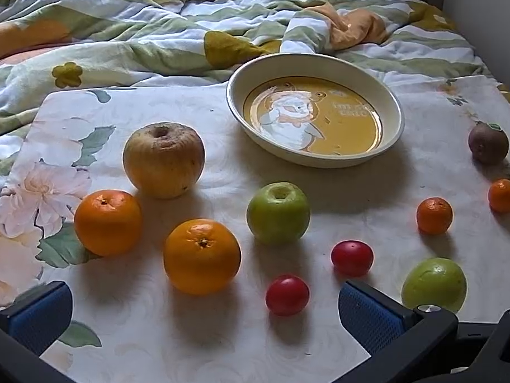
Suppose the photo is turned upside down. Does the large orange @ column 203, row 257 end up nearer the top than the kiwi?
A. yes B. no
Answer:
A
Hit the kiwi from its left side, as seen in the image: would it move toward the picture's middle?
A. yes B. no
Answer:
B
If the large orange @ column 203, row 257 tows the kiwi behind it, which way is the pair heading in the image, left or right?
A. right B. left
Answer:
B
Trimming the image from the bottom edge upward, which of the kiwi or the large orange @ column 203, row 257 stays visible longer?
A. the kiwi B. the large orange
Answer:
A
